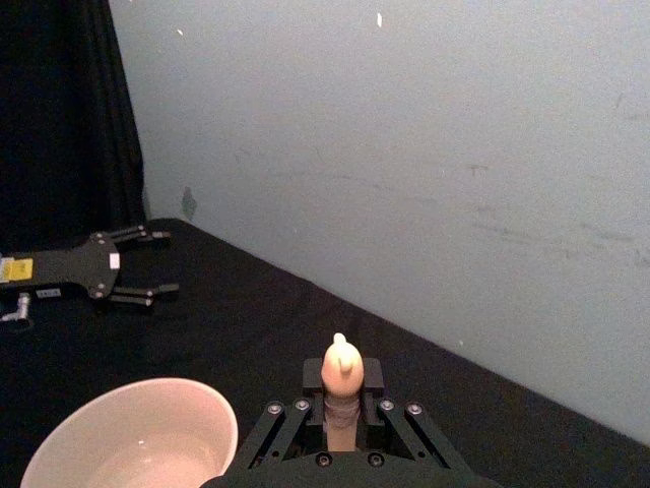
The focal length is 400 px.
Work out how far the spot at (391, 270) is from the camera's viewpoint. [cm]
roughly 51.6 cm
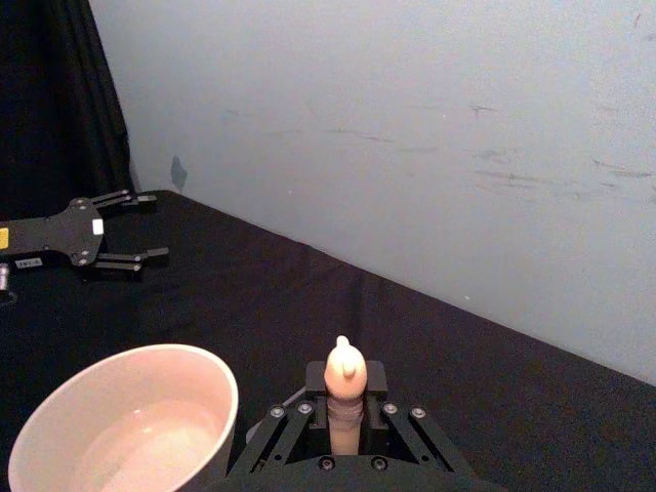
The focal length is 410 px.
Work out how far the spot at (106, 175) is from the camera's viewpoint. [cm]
roughly 90.3 cm
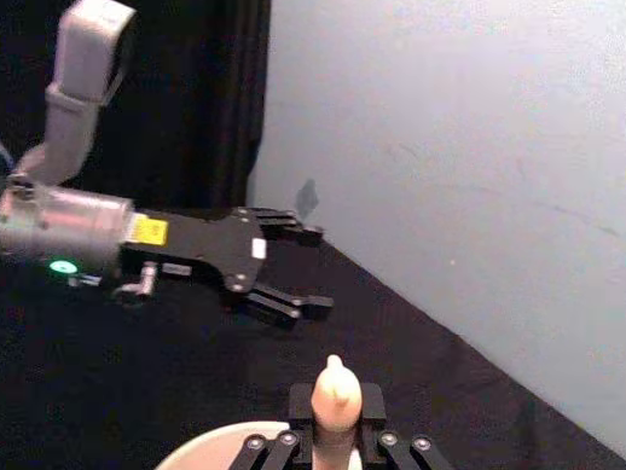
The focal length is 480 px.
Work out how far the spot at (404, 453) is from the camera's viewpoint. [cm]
roughly 12.6 cm
